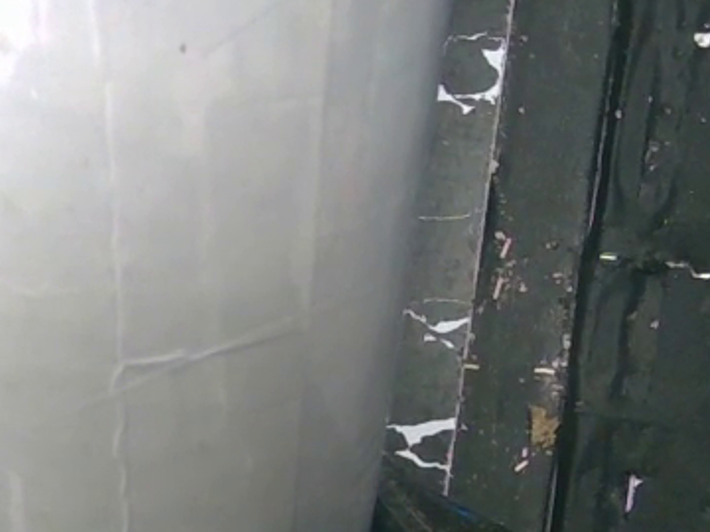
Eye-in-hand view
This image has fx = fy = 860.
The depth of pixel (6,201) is 6 centimetres.
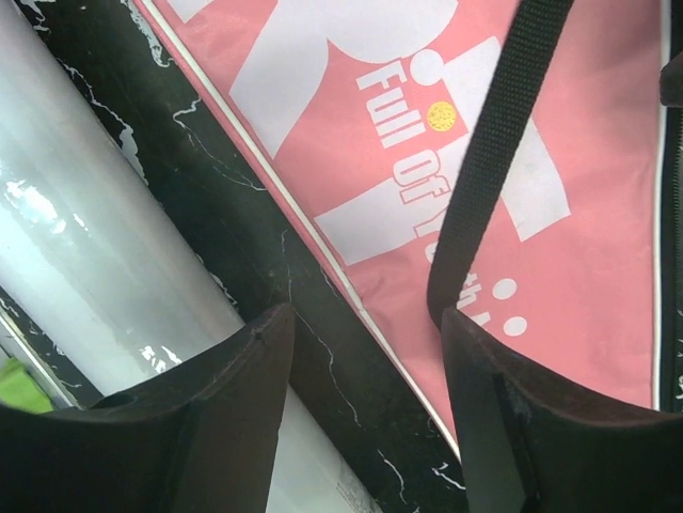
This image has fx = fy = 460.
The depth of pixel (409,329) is 22 centimetres.
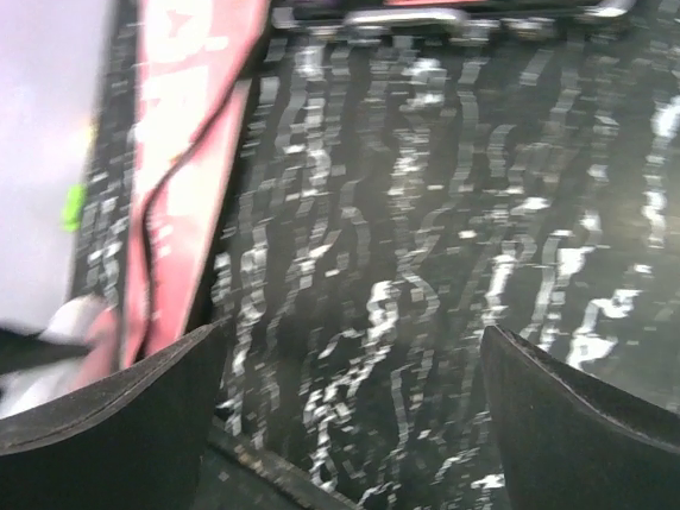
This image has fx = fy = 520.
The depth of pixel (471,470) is 39 centimetres.
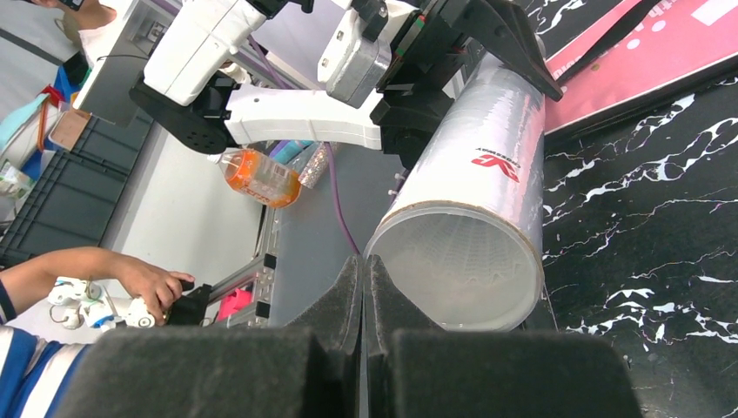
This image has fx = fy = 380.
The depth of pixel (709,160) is 32 centimetres.
